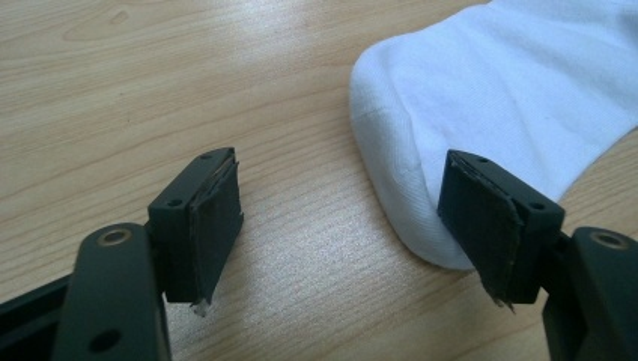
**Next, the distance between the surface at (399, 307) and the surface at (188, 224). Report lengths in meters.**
0.064

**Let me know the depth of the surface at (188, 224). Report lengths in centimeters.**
6.3

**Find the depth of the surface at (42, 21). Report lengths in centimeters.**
14.0

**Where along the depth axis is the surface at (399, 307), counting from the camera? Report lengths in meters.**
0.094

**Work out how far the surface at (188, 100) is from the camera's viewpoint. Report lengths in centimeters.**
12.4

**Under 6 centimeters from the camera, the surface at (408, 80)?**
No

